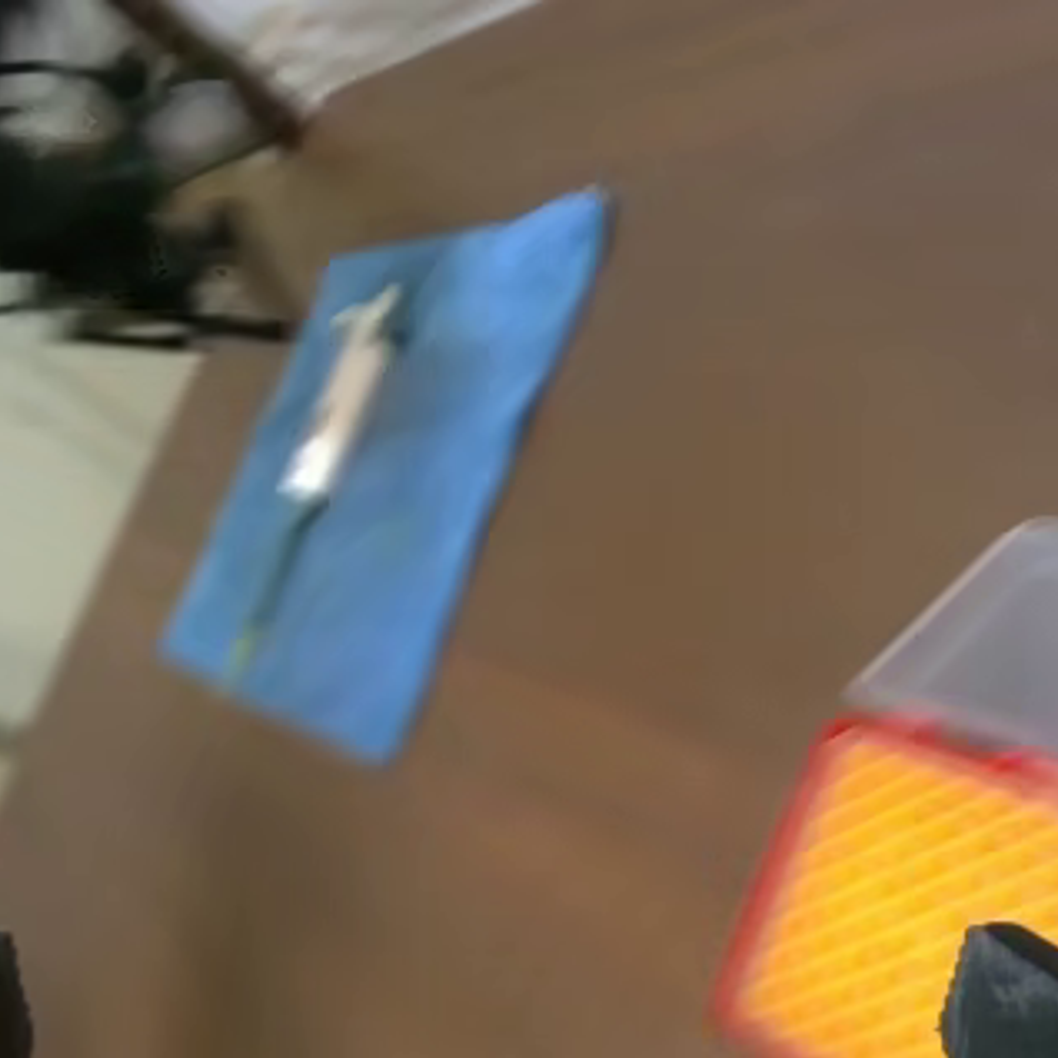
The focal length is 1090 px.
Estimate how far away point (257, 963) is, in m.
0.530
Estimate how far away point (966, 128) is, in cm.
39.8
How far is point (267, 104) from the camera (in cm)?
94.7
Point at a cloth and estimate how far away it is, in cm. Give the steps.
Location: (494, 281)
Endpoints: (273, 712), (487, 228)
Size in pixels = √((487 - 273)² + (712 - 228)²) = 529 px
True size ≈ 30.3 cm
Distance = focal length × true size / size in pixels = 1090 × 30.3 / 529 = 62.4 cm
